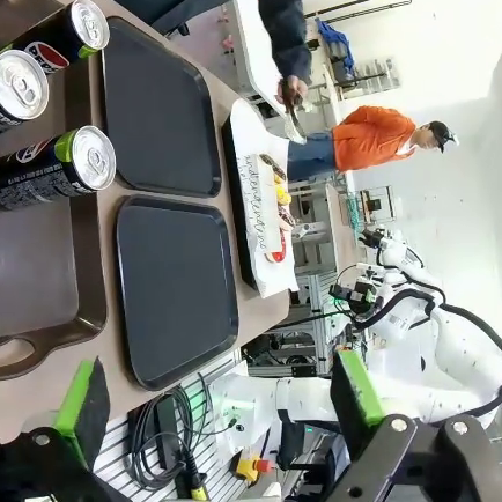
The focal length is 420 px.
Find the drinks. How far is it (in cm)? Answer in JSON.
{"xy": [52, 168], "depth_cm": 31.1}
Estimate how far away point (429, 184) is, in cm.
373.6
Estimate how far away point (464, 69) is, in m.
3.267
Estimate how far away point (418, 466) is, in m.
0.081
